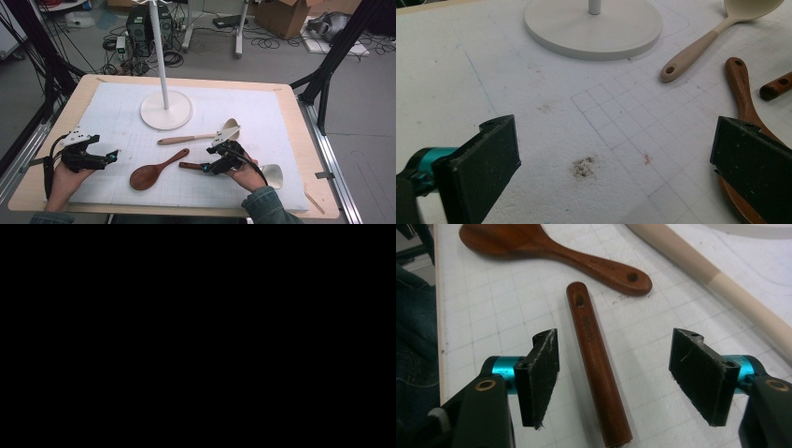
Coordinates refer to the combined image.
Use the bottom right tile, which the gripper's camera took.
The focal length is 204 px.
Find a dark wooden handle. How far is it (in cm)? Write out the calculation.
Position in the image: (592, 350)
Opposite edges: (585, 367), (608, 360)
Apparent span = sqrt((608 - 585)^2 + (367 - 360)^2) = 24 px
Actual span: about 1.7 cm
Depth = focal length * actual span / apparent span = 204 * 1.7 / 24 = 14.5 cm
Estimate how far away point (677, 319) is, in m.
0.162
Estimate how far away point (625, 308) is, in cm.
17.1
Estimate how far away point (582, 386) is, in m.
0.148
